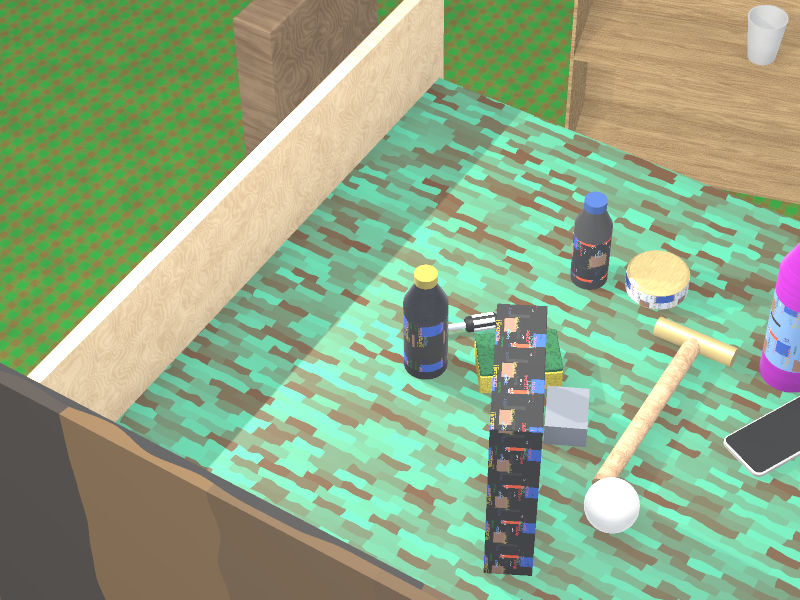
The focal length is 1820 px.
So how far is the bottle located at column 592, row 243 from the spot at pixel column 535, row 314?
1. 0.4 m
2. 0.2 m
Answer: 1
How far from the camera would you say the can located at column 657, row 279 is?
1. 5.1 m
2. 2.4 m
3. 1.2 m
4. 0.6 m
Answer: 2
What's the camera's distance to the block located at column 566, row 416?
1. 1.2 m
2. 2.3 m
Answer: 2
